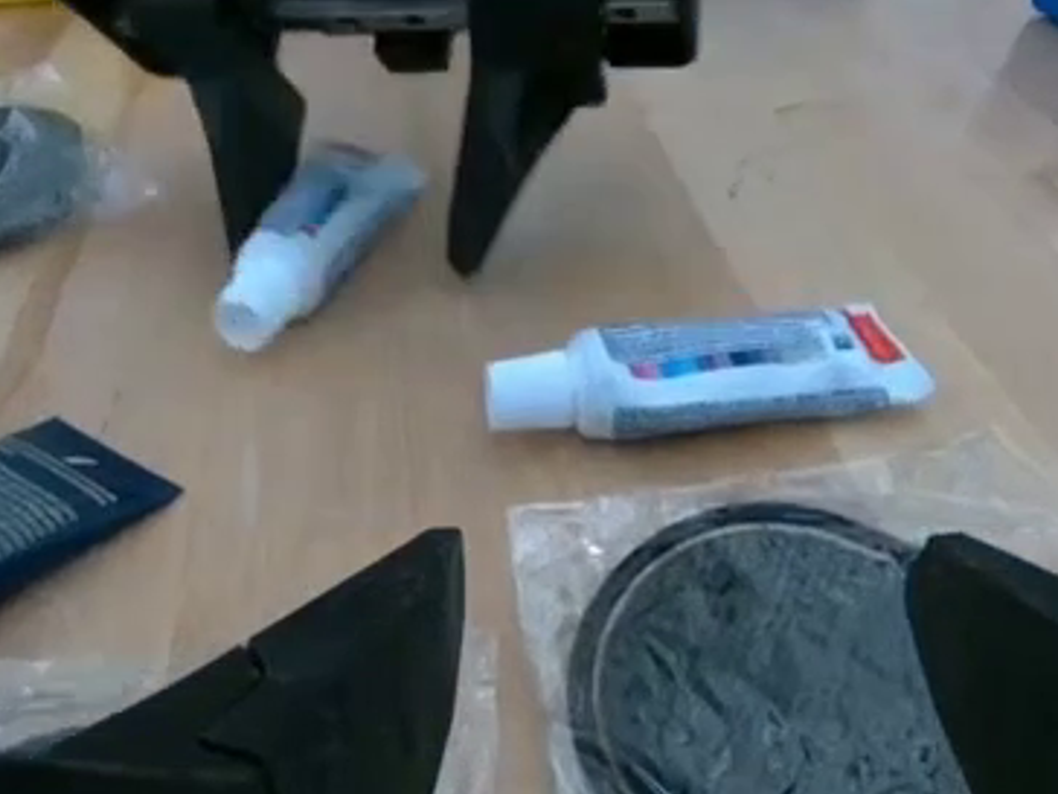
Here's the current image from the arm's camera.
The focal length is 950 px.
Q: What width must the gripper clear to close on the white tube, in cm?
A: Roughly 2.6 cm
Q: Please give distance of the table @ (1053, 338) from the white tube @ (309, 231). In cm, please.
A: Roughly 19.7 cm
